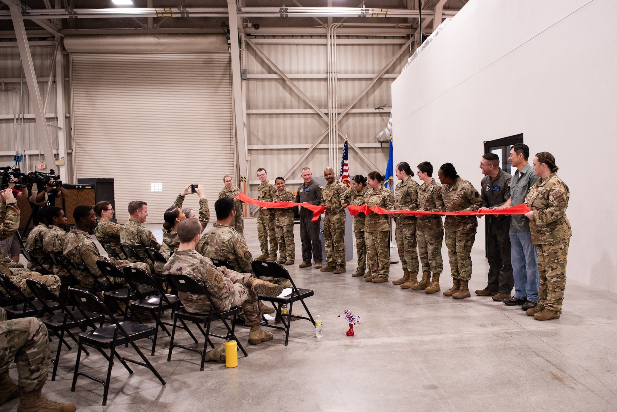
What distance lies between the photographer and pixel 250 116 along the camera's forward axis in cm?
1748

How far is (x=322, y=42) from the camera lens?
57.2ft

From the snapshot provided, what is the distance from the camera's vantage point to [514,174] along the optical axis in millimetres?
5137

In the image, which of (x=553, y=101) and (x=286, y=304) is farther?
(x=553, y=101)

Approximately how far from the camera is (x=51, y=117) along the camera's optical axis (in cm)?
1725

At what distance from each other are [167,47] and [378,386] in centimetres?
1639

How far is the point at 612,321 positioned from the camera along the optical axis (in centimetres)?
443

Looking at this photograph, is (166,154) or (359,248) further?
(166,154)

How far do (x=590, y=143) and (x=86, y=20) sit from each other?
17954mm

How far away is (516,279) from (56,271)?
5252 mm

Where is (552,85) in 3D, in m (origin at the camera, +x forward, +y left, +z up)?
(6.43, -3.55, 1.76)

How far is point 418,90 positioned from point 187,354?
10159 mm

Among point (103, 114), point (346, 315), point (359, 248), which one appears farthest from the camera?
point (103, 114)

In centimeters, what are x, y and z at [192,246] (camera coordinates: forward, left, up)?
(376, 99, -34)

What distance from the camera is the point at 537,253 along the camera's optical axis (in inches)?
182

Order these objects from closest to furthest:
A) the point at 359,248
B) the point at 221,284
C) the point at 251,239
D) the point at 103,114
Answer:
the point at 221,284 → the point at 359,248 → the point at 251,239 → the point at 103,114

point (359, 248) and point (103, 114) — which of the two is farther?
point (103, 114)

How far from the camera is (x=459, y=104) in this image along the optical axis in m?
9.57

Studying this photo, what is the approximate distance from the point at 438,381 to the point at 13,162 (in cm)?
1857

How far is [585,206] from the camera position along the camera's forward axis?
5895 mm

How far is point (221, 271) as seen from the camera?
4.08m

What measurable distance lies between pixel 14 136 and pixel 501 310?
18536 millimetres

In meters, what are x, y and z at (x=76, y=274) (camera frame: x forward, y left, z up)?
(4.98, 2.60, -0.77)
